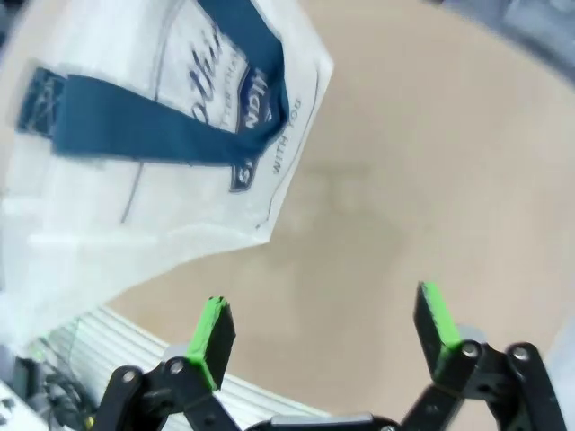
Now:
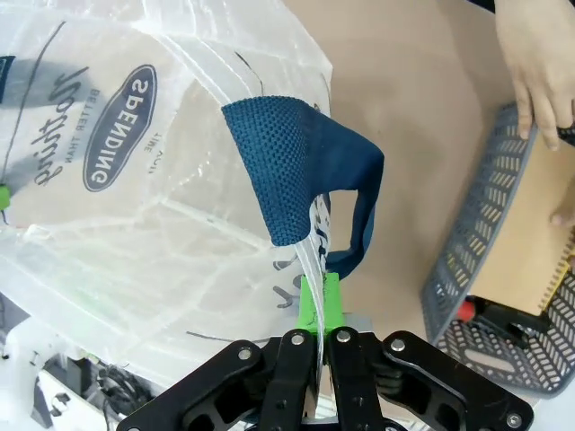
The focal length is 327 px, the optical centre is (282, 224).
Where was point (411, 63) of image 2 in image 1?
[369, 52]
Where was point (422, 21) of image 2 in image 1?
[382, 20]
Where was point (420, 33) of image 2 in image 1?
[380, 29]
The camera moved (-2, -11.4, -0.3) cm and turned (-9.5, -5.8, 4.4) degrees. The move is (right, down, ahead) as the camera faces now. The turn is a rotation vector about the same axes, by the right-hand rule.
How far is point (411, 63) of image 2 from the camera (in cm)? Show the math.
Same point in image 1: (369, 52)
Lens distortion: too large to triangulate
Depth: about 34.9 cm
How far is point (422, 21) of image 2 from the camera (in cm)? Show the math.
Same point in image 1: (382, 20)
Lens distortion: too large to triangulate
Depth: about 33.0 cm
